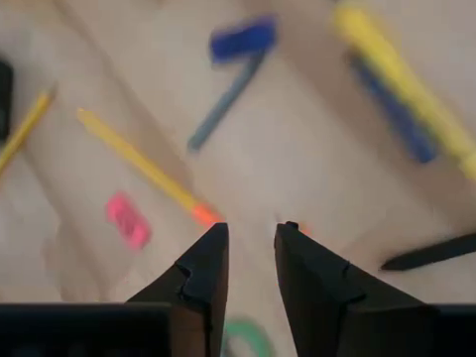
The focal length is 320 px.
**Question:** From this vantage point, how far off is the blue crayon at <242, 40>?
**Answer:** 237 mm, roughly.

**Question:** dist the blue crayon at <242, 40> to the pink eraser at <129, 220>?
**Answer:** Best guess: 171 mm.

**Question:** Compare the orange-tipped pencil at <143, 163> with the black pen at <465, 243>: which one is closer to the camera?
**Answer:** Pretty sure it's the black pen.

